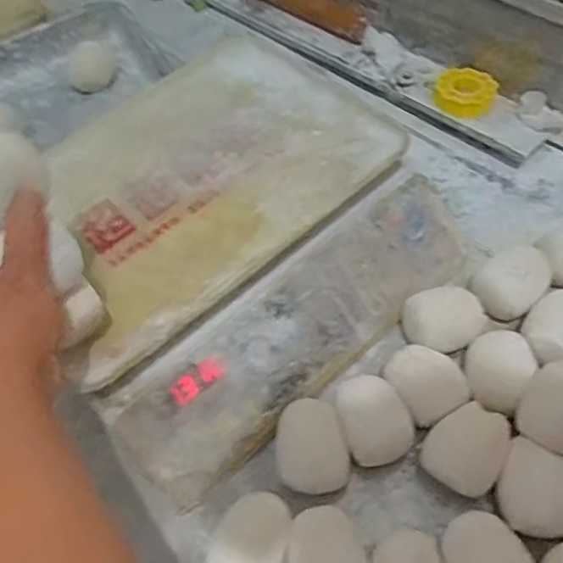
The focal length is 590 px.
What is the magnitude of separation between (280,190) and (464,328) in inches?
7.26

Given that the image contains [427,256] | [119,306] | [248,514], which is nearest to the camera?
[248,514]

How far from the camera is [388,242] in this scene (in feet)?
1.621

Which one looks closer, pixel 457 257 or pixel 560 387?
pixel 560 387

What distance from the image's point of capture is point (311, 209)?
46.1 cm

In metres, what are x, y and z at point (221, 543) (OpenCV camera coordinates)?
(-0.039, 0.170, 0.381)

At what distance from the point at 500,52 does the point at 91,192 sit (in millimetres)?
465

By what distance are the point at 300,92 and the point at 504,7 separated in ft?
0.769

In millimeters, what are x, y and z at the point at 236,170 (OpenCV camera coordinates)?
(-39, -94, 499)

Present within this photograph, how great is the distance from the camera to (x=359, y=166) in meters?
0.478

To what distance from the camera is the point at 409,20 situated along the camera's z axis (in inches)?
28.90

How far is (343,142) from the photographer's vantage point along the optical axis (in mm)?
495

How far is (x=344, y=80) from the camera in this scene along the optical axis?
68.7 centimetres

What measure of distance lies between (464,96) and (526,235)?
0.177 metres

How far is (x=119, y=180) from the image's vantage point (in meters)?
0.504

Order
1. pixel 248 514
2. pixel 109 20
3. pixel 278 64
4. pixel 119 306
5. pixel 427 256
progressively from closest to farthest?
pixel 248 514, pixel 119 306, pixel 427 256, pixel 278 64, pixel 109 20

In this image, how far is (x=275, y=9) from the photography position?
77.8 cm

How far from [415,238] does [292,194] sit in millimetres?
114

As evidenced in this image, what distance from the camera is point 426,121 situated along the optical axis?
64.5 cm

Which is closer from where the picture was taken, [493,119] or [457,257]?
[457,257]

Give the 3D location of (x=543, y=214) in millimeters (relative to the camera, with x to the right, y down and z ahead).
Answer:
(253, -65, 566)

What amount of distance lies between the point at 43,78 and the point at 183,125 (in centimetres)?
34.6

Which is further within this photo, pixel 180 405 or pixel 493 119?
pixel 493 119
